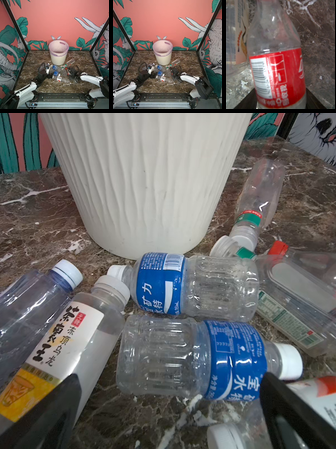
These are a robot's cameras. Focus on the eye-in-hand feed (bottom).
The yellow-labelled tea bottle at (67, 340) lies roughly 9.6 cm from the fingertips.
The left/right displacement of the blue-labelled bottle at (195, 363) relative to the tool tip is 2.3 cm right.
The blue-labelled bottle at (195, 363) is at a depth of 14.7 cm.
